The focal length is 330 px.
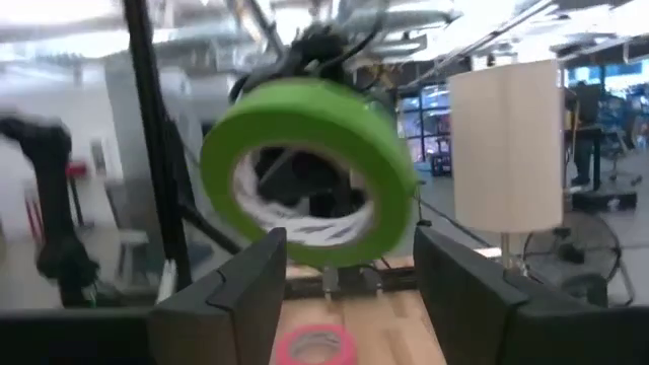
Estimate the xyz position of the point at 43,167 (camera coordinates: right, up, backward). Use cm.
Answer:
(-55.4, 3.3, -64.9)

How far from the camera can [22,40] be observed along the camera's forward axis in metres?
3.546

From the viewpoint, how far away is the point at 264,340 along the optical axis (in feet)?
0.252

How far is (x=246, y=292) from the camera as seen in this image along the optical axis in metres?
0.064

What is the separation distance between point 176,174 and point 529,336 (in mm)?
690

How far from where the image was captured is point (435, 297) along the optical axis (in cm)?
9.0

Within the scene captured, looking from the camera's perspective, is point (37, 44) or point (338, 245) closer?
point (338, 245)

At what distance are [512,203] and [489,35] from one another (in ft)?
16.035

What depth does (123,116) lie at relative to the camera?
4.132m

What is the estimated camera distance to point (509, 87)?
44.5 centimetres

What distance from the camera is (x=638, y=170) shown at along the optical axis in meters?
4.283

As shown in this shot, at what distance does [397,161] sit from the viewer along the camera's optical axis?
0.507 ft

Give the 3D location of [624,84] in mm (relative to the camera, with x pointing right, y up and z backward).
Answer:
(3972, 1309, -4286)

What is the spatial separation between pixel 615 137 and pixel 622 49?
113.8 centimetres

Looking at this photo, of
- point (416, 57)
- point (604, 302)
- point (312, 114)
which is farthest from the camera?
point (416, 57)

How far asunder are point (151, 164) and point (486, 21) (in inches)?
193.33

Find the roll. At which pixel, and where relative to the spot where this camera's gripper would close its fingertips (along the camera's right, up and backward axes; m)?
[308,166], offset (-0.020, 0.031, -0.130)
